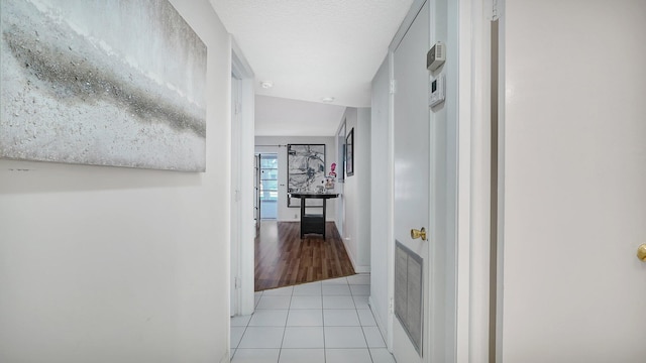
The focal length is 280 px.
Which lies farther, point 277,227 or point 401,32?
point 277,227

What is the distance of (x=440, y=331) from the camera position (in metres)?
1.17

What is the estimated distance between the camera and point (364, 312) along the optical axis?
2480mm

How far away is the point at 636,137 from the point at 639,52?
284mm

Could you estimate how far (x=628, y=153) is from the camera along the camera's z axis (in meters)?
0.93

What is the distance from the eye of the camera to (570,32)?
93cm

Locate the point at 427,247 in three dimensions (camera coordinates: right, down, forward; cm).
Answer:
(48, 30, 128)

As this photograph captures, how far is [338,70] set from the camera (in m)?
2.36

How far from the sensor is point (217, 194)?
1579mm

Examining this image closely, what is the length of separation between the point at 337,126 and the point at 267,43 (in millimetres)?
4317

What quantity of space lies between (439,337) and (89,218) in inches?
51.0

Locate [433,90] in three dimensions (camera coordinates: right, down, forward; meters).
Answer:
(0.47, -0.39, 1.20)

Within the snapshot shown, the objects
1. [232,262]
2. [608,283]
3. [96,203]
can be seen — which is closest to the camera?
[96,203]

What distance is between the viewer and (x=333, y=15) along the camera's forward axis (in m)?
1.55

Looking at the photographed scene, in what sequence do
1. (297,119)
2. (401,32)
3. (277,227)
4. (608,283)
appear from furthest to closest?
(277,227), (297,119), (401,32), (608,283)

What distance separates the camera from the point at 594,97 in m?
0.93

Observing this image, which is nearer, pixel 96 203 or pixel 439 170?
pixel 96 203

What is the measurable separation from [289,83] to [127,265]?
220 cm

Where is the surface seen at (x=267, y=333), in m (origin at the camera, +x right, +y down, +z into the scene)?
(-0.41, 1.14, 2.12)

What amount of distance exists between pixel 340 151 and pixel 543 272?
16.7 ft

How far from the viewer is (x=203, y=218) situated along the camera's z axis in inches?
54.6

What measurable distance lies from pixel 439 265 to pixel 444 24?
39.9 inches

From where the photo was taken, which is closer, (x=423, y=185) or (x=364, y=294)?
(x=423, y=185)
